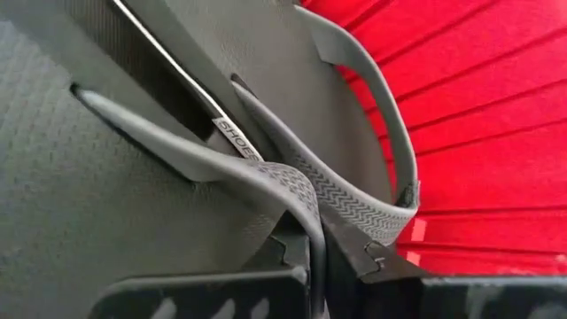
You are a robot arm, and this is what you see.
**Please identify which of point <329, 243> and point <534, 39> is nearest the camera.
A. point <329, 243>
B. point <534, 39>**
A.

**Please identify which of point <195, 292> and point <532, 86> is nearest the camera.
A. point <195, 292>
B. point <532, 86>**
A.

**Please identify which of point <360, 15> and point <466, 249> is nearest the camera.
A. point <360, 15>
B. point <466, 249>**
A.

